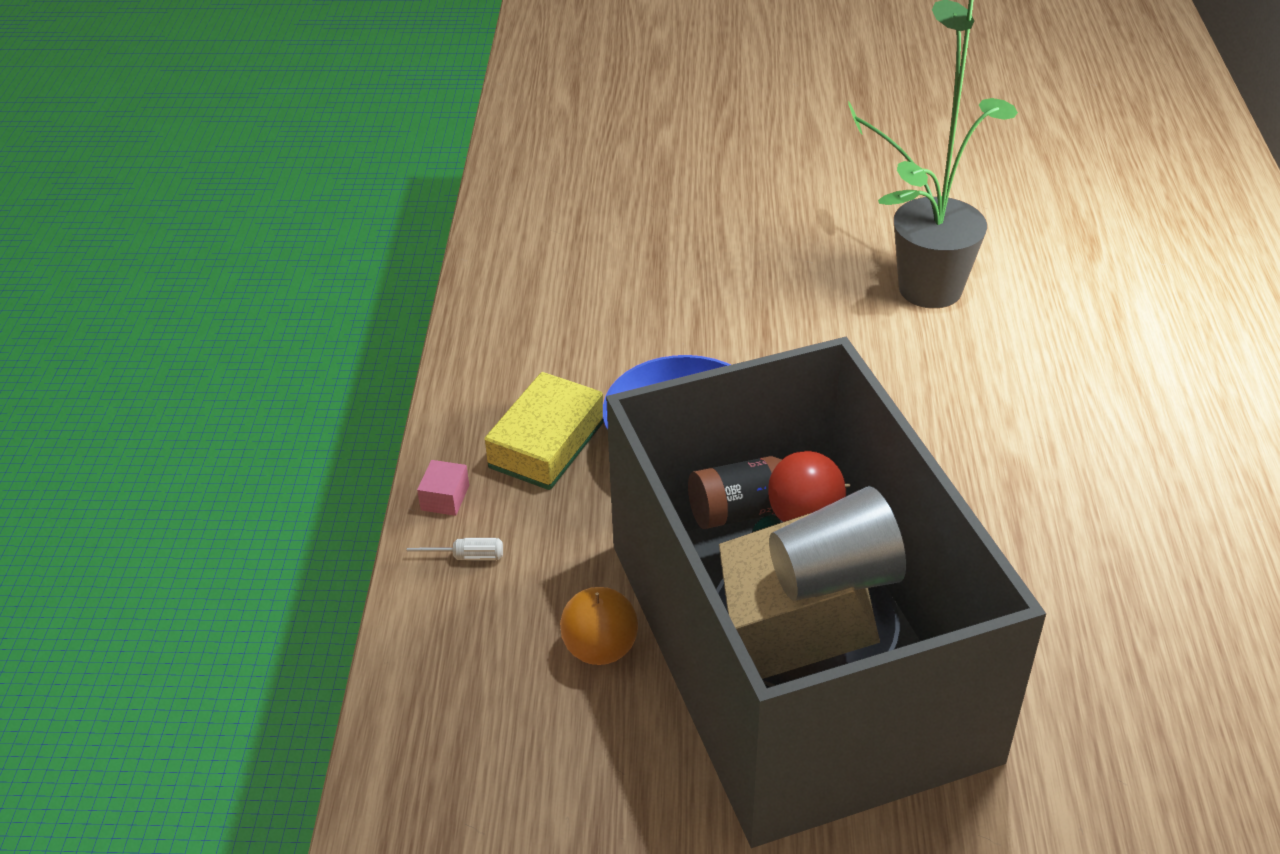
[INFO] farther one between the sponge @ (x=544, y=430) and the cup @ (x=839, y=548): the sponge
[INFO] the box @ (x=785, y=620) depth estimate: 100.9 centimeters
[INFO] the screwdriver @ (x=471, y=549) depth from viewpoint: 118.8 centimeters
[INFO] the surface at (x=934, y=547) distance to camera: 105.7 centimeters
